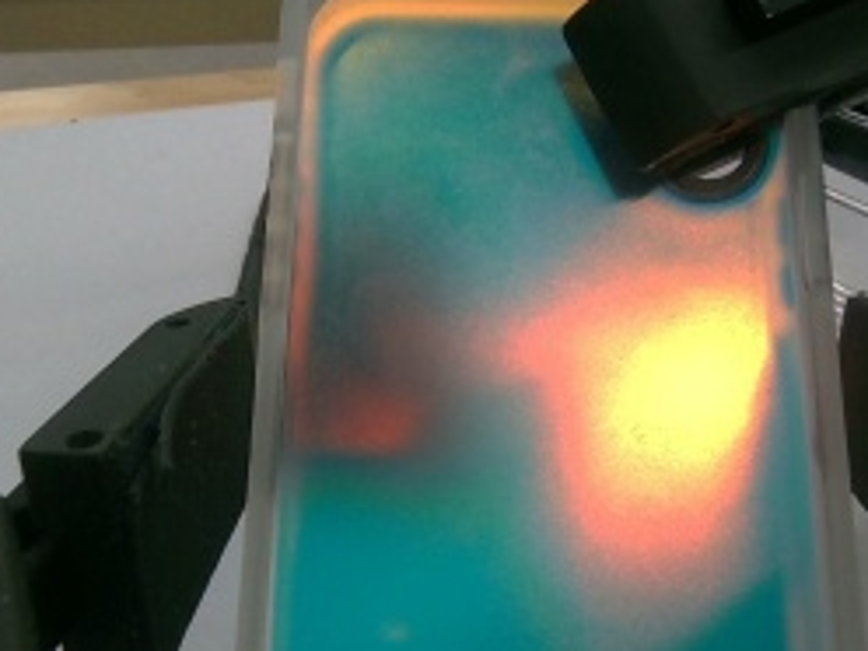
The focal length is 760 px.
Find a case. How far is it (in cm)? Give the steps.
Pixel: (551, 551)
Edge pixels: (260, 346), (831, 346)
Apparent span = 831 − 260 = 571 px
True span ≈ 6.5 cm
Depth = focal length × true span ÷ apparent span = 760 × 6.5 ÷ 571 = 8.7 cm
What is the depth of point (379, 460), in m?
0.08
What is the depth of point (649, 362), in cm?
8.6
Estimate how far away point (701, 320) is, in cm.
8.7
